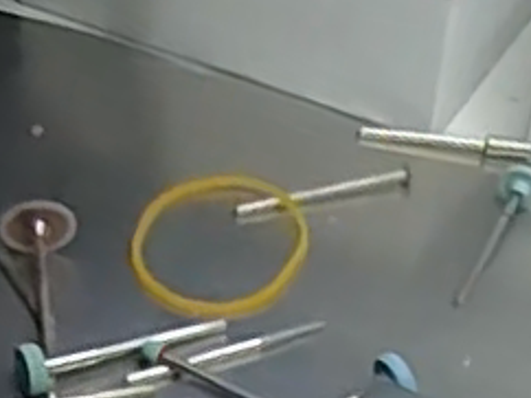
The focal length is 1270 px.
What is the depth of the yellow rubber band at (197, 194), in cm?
28.3
